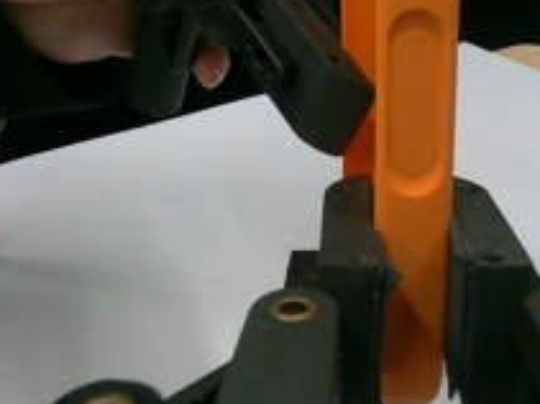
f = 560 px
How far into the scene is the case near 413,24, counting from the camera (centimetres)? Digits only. 7.5
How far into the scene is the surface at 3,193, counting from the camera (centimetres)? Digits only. 48.3
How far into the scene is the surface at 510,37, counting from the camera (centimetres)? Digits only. 154.9
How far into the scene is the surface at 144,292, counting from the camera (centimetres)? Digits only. 33.6
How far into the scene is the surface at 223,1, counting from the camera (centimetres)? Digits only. 14.2
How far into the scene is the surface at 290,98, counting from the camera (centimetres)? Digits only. 13.6
